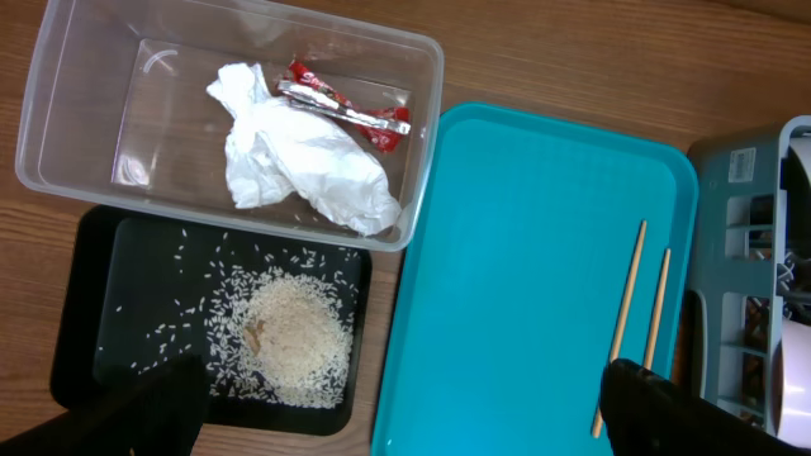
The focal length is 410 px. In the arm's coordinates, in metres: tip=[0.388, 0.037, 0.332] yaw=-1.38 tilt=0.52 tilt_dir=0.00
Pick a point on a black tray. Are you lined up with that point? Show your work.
Black tray: pixel (128, 241)
Where the gripper would land: (372, 279)
Offset right in the image ≈ -0.244 m
Offset up in the image ≈ 0.036 m
Image right, in the arm's axes = (cos(yaw), sin(yaw)) = (cos(-1.38), sin(-1.38)) = (0.190, -0.982)
Image up, in the arm's axes = (-sin(yaw), cos(yaw)) = (0.982, 0.190)
Move = offset right × image right + offset up × image up = -0.244 × (0.190, -0.982) + 0.036 × (0.982, 0.190) = (-0.011, 0.246) m
Target = tip + move = (0.388, 0.037) + (-0.011, 0.246) = (0.377, 0.283) m
Length of the move = √((-0.011)² + 0.246²) = 0.246 m
Lined up (within 0.02 m)? 0.246 ≥ 0.02, so no
